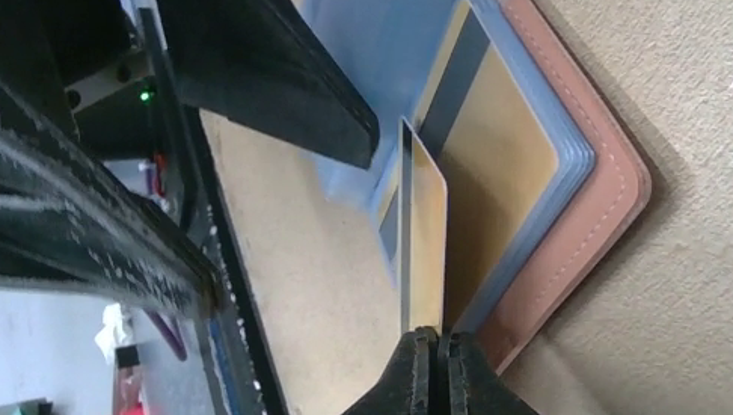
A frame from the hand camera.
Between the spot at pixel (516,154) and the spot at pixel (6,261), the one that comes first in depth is the spot at pixel (516,154).
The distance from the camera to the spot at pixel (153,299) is 0.149 meters.
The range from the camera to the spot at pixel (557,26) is 0.137 meters.
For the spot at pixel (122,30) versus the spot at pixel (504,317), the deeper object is the spot at pixel (122,30).
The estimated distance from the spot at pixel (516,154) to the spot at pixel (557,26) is 0.029 meters.
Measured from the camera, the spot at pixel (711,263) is 0.108 meters away.
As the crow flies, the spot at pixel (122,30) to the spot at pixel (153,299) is 0.109 meters.
